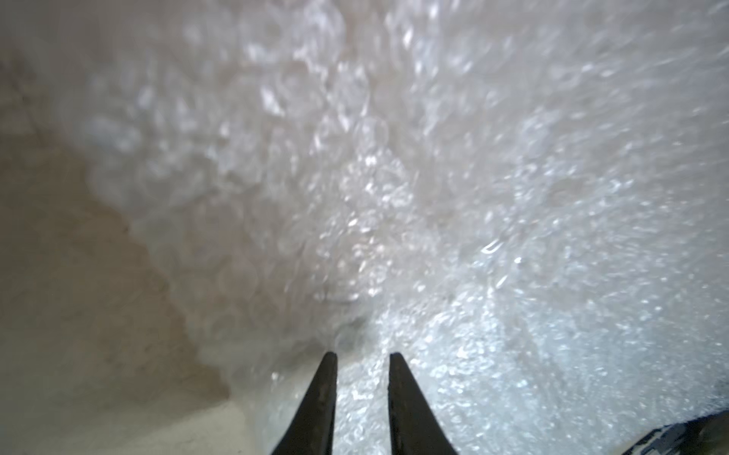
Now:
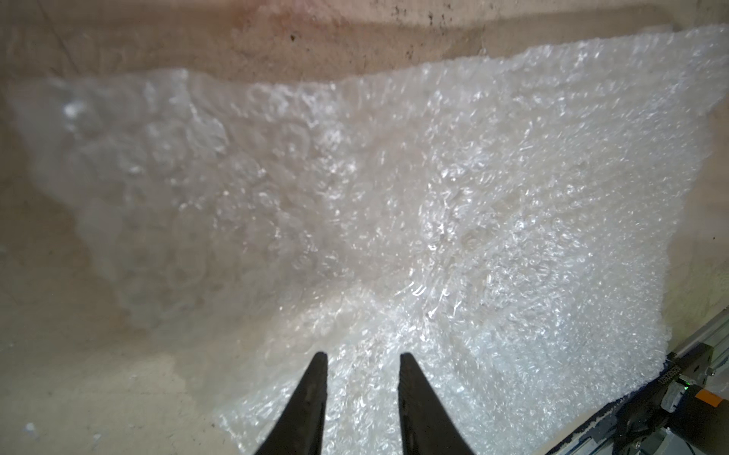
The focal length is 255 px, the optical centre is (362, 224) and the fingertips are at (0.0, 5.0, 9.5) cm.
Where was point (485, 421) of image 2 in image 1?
[542, 427]
